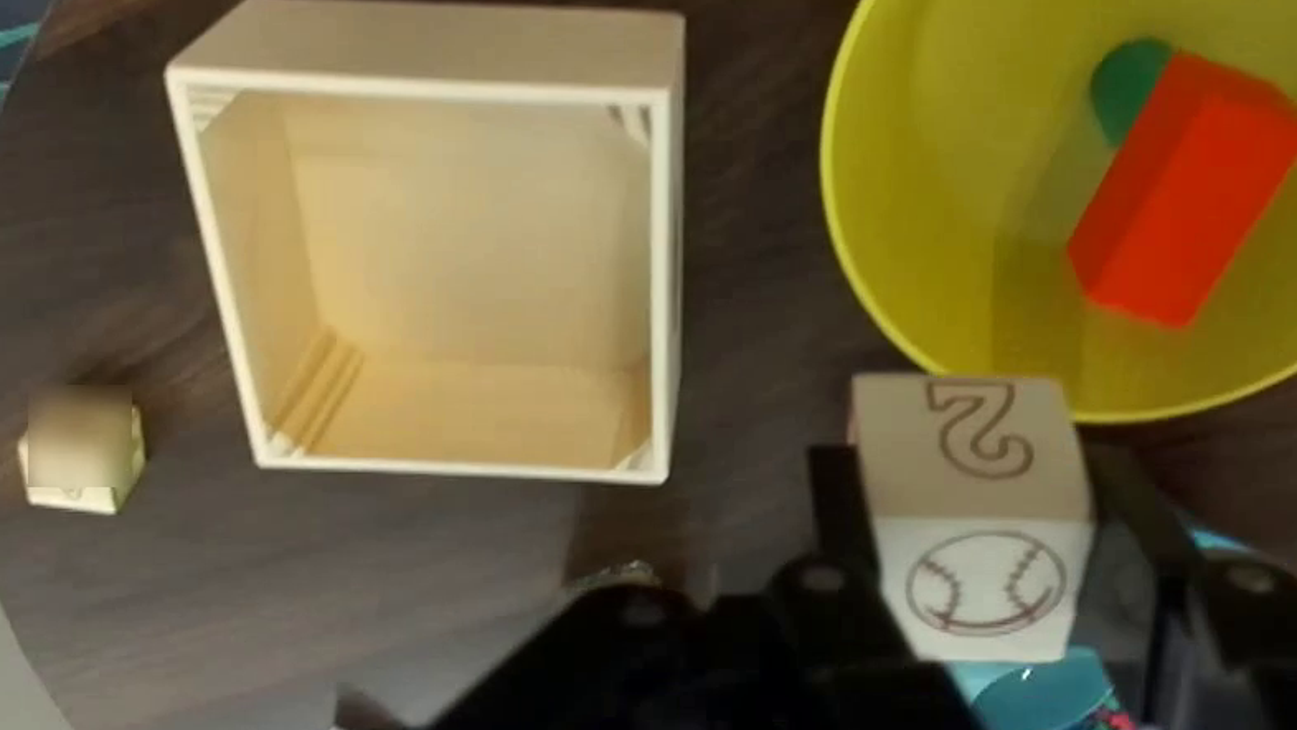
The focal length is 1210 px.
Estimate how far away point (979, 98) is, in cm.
37.2
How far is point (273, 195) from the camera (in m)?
0.38
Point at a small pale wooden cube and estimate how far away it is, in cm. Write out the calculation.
Pixel: (83, 443)
Opposite edges: (81, 387), (81, 511)
Size in pixels = 511 − 387 = 124 px
Actual size ≈ 4.6 cm
Depth = focal length × actual size / size in pixels = 1210 × 4.6 / 124 = 44.9 cm
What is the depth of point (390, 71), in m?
0.32
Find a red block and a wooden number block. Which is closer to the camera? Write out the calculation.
Red block: pixel (1220, 132), depth ≈ 28.4 cm
Wooden number block: pixel (971, 459), depth ≈ 15.7 cm
Depths: 15.7 < 28.4
Closer: wooden number block
